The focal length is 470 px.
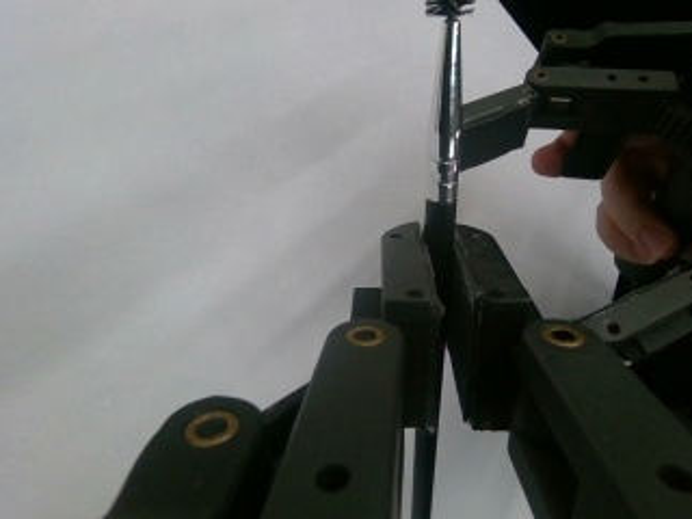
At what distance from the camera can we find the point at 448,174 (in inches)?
3.97

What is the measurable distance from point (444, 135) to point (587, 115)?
0.089 m

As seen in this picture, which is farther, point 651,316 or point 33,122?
point 33,122

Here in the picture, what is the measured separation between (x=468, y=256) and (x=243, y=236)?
11.1cm

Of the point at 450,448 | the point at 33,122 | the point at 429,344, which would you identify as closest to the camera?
the point at 429,344

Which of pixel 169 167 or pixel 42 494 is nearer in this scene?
pixel 42 494

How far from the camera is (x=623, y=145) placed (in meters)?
0.187

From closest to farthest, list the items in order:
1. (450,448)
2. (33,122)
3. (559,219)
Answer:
(33,122)
(450,448)
(559,219)

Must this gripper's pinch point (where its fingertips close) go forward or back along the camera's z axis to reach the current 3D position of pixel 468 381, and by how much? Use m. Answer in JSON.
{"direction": "back", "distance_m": 0.029}

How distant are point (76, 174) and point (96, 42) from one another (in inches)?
2.29

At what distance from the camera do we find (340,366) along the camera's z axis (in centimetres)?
6.8

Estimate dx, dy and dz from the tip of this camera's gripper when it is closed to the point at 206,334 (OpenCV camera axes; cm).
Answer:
(-6.6, 2.3, 5.3)

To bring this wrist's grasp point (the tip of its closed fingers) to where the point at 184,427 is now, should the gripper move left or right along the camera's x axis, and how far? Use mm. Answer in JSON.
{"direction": "left", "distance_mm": 39}

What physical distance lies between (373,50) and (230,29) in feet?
0.300

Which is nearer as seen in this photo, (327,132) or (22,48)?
(22,48)

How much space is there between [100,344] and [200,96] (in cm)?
10.8

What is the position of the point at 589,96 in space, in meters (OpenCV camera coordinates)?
(0.083, -0.055, 0.152)

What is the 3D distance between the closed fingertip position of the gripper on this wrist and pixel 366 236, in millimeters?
111

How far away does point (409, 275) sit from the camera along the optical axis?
0.089 m

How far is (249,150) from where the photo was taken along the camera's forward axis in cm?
20.2

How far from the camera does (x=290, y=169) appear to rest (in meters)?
0.211

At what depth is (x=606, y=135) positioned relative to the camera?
16.3cm

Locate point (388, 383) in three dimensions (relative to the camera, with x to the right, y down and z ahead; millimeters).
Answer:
(6, 17, 63)

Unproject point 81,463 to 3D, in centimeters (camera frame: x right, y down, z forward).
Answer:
(-7.1, 5.5, 13.2)

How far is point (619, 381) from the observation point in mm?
60

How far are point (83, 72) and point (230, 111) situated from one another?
5.3cm

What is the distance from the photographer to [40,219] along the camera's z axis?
15.0 centimetres
